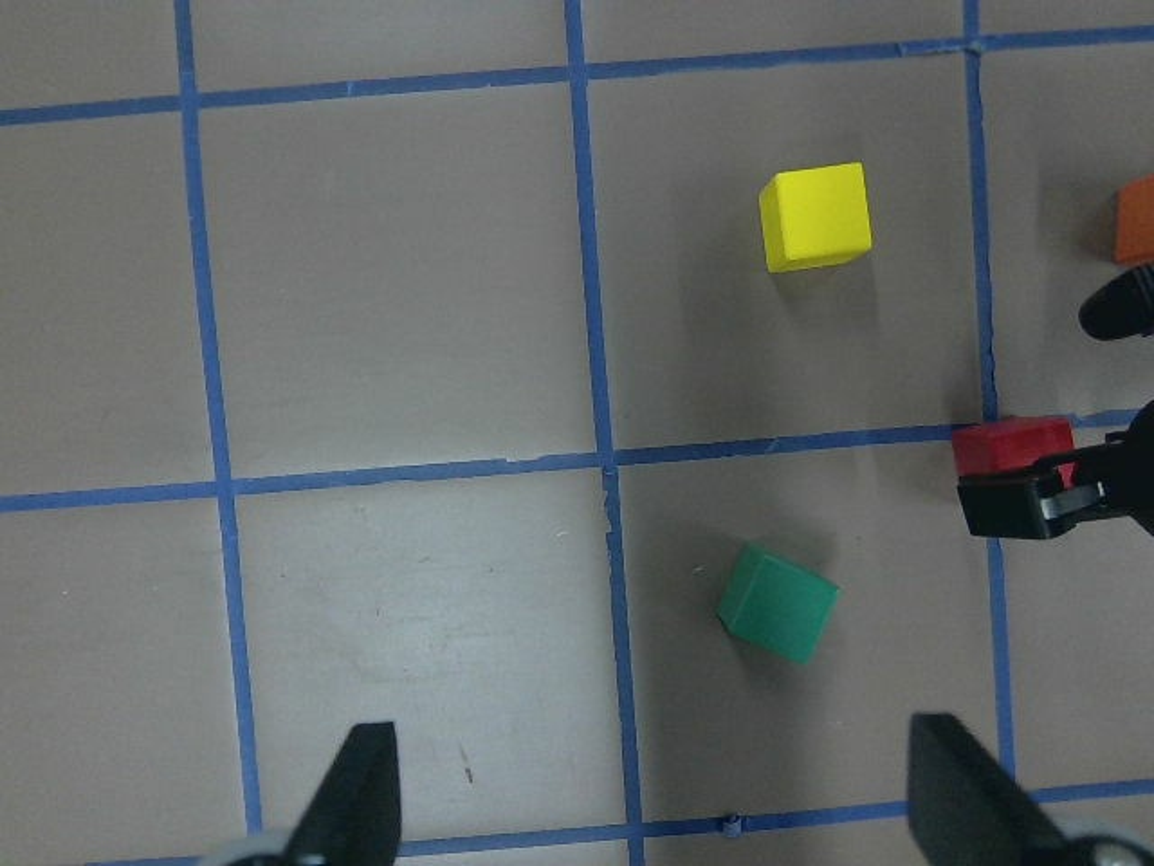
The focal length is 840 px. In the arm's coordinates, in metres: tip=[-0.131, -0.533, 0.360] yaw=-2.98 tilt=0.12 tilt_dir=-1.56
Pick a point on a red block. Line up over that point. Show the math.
Red block: at (999, 446)
Going straight down, the gripper lands at: (596, 532)
Error right in the picture ≈ 0.227 m
Error up in the picture ≈ 0.050 m
Picture right, in the arm's axes = (cos(yaw), sin(yaw)) = (cos(-2.98), sin(-2.98)) = (-0.987, -0.161)
Picture up, in the arm's axes = (-sin(yaw), cos(yaw)) = (0.161, -0.987)
Move = error right × picture right + error up × picture up = 0.227 × (-0.987, -0.161) + 0.050 × (0.161, -0.987) = (-0.216, -0.086) m
Goal = tip + move = (-0.131, -0.533) + (-0.216, -0.086) = (-0.347, -0.619) m
Distance to move = √((-0.216)² + (-0.086)²) = 0.232 m
Lined up before moving (within 0.02 m)? 0.232 ≥ 0.02, so no
